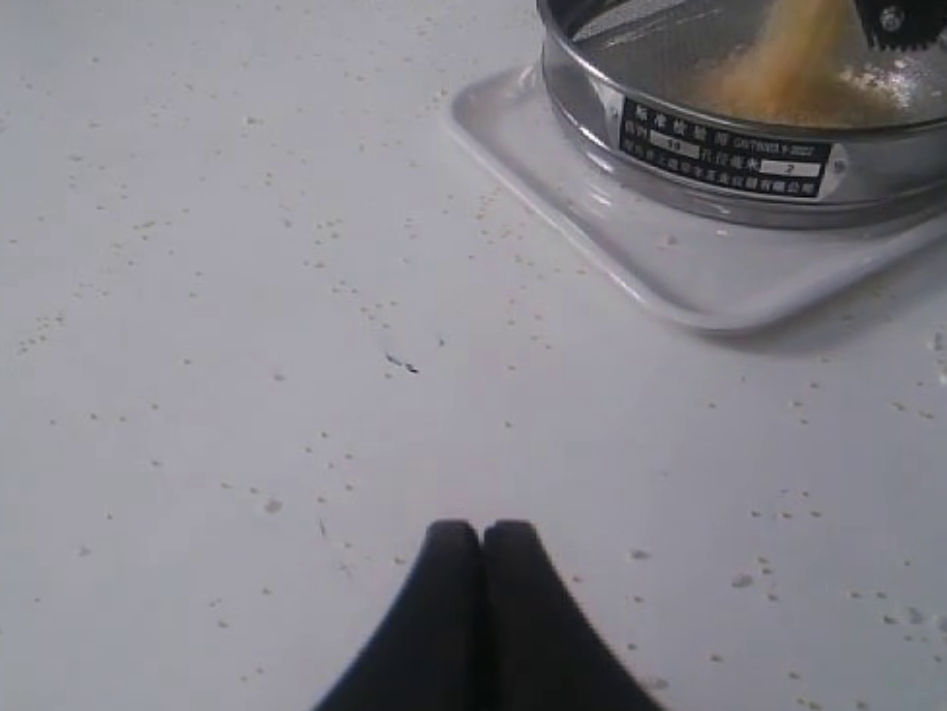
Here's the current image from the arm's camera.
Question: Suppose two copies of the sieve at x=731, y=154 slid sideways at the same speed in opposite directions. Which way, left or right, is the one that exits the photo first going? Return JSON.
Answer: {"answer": "right"}

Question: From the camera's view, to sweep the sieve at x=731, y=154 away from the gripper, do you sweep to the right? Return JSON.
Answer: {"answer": "yes"}

